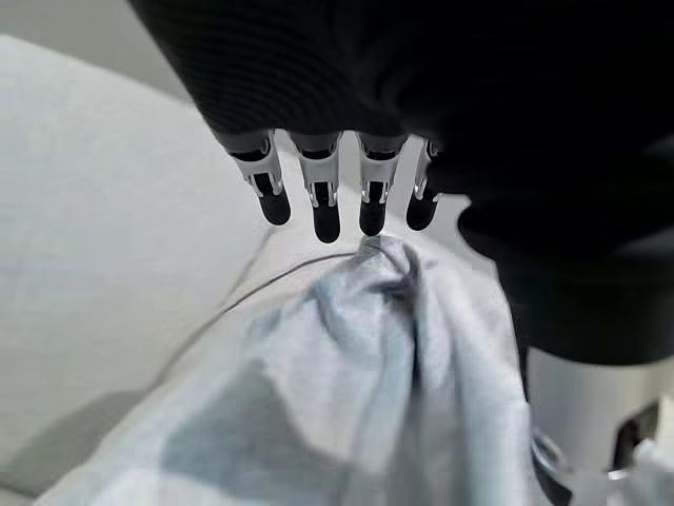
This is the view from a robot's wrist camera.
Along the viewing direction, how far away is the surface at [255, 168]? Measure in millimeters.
128 millimeters.
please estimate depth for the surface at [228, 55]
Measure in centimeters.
6.3 centimeters.
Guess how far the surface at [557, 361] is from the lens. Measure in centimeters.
7.1 centimeters.
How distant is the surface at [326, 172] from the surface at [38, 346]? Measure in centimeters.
24.2 centimeters.
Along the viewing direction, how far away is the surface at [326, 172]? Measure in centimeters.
14.6 centimeters.
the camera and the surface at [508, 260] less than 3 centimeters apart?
No.
